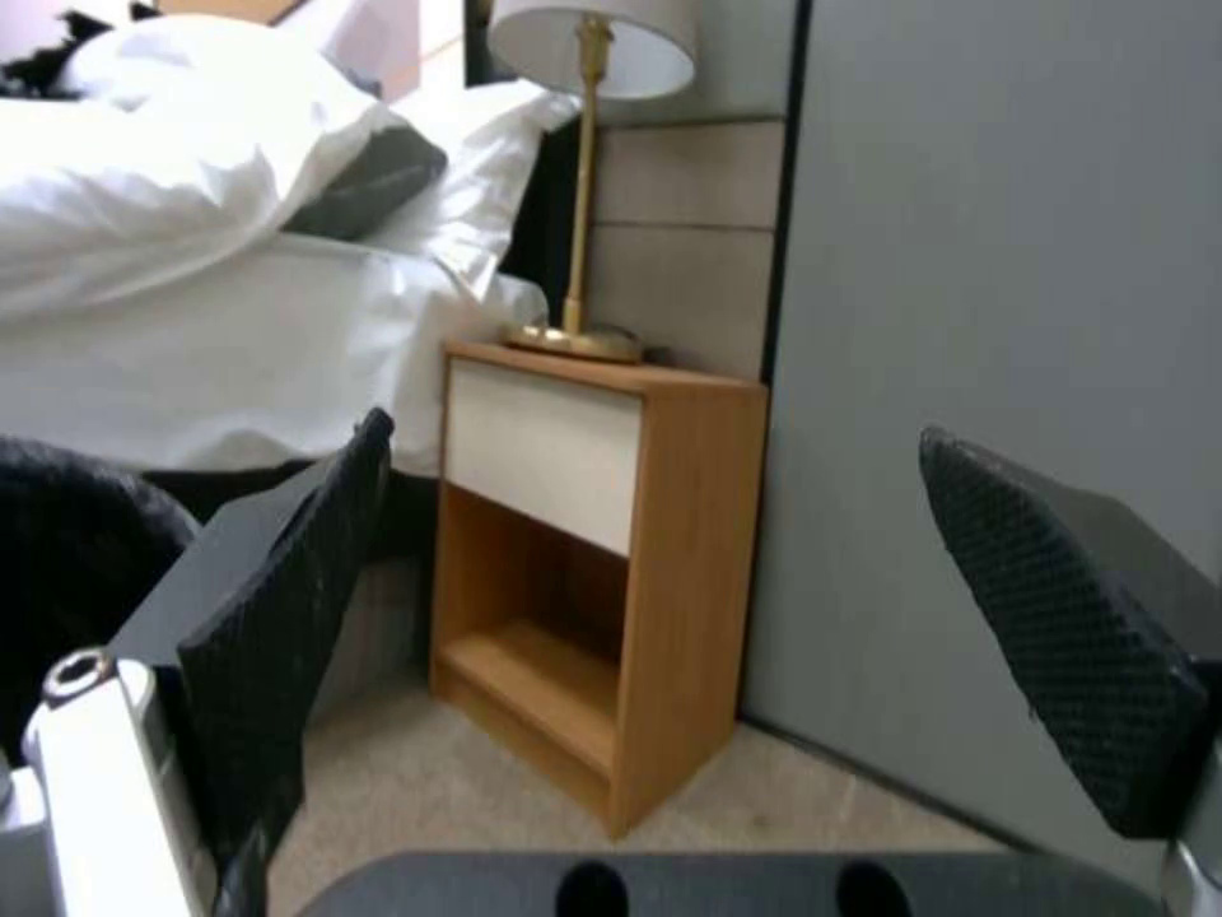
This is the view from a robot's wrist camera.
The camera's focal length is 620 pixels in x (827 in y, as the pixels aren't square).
### Can the hand, opened 30 cm, get around the wooden nightstand? Write 1 for yes and 0 for no.
0

### Please give distance of the brass lamp seen at (612, 49) from the wooden nightstand seen at (600, 485). Use cm. Round it.
52 cm

### Is the wooden nightstand nearer the camera than the brass lamp, or is it the reverse?
the wooden nightstand

